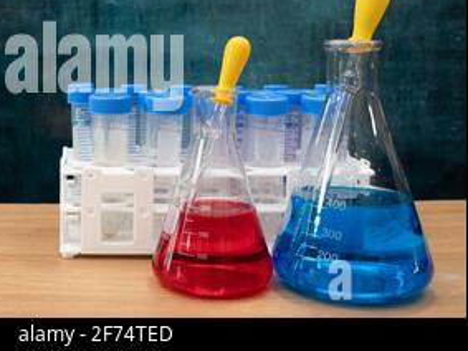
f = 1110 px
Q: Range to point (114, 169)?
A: 82.7 cm.
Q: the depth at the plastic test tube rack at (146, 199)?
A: 82.0 cm.
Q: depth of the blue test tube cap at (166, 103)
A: 83.3 cm.
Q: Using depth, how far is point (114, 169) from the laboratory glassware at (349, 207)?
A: 17.6 cm.
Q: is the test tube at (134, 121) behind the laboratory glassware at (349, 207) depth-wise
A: Yes.
